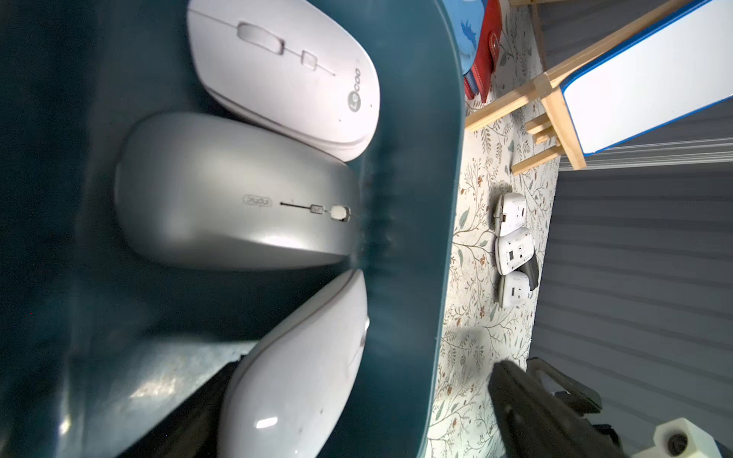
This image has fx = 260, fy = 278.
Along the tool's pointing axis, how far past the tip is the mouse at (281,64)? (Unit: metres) 0.055 m or so.
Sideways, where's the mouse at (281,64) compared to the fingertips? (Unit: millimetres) 33 mm left, roughly.
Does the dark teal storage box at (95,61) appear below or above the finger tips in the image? The dark teal storage box at (95,61) appears above the finger tips in the image.
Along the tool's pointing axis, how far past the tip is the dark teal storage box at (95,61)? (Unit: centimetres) 3.9 cm.
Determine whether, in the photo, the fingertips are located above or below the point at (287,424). In the photo, the fingertips are above the point at (287,424).
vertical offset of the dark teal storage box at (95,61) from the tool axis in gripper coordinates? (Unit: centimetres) It's 9.6 cm up.
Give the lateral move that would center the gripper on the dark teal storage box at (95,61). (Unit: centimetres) Something like 9.1 cm left.
